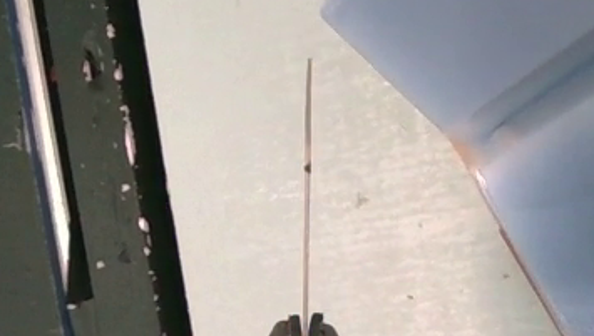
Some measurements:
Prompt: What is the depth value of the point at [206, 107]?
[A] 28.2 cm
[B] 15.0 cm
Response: A

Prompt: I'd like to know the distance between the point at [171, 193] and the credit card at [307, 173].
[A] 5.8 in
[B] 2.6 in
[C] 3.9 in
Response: B

